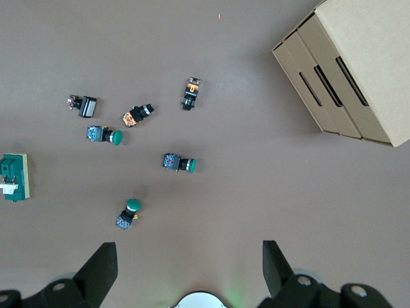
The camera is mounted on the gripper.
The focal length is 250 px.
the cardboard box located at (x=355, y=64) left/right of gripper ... Right
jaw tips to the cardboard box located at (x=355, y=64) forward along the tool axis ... 0.214 m
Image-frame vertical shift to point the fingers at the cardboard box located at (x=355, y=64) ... Up
